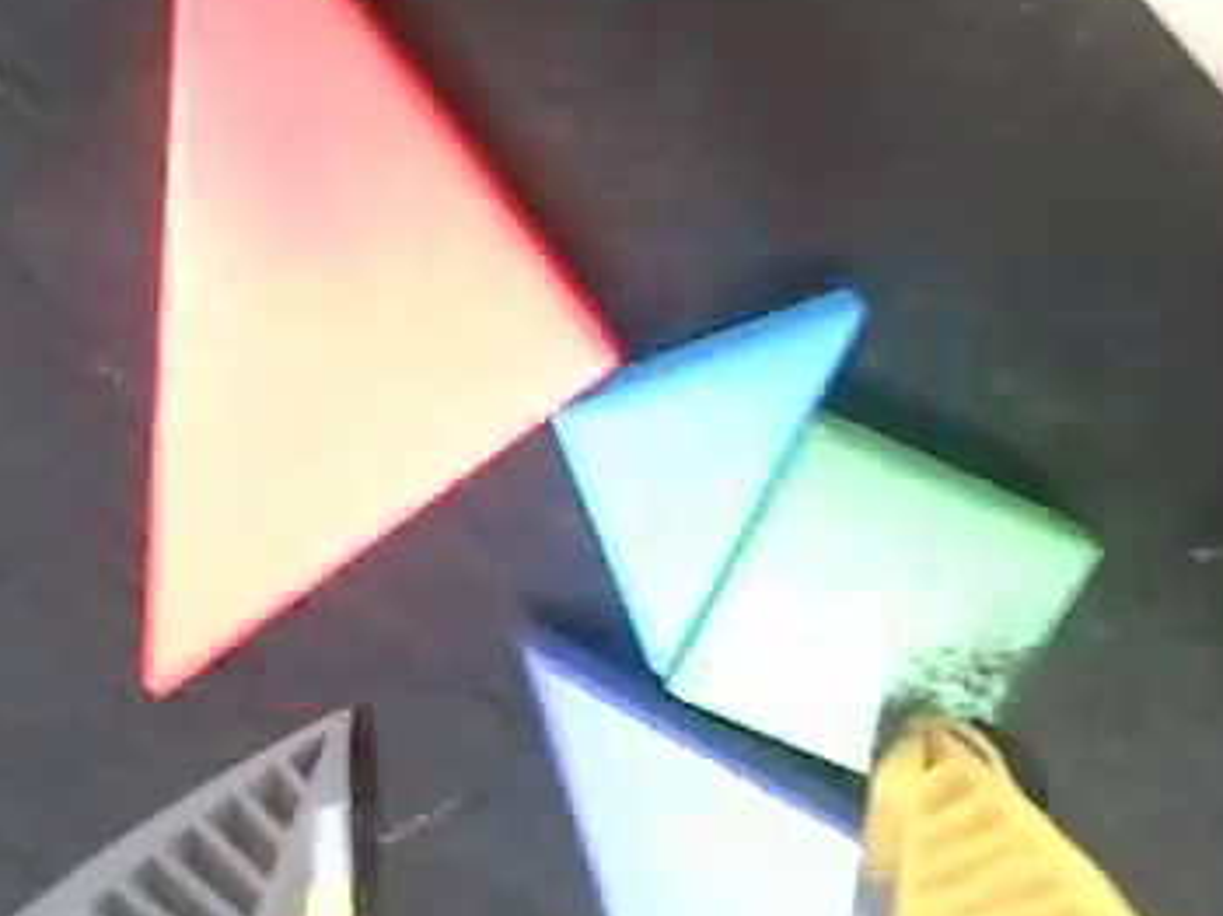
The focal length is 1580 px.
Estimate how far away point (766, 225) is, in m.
0.171
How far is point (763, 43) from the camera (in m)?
0.166
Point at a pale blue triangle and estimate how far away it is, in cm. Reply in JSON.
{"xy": [679, 837], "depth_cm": 18.4}
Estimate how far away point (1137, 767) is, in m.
0.184
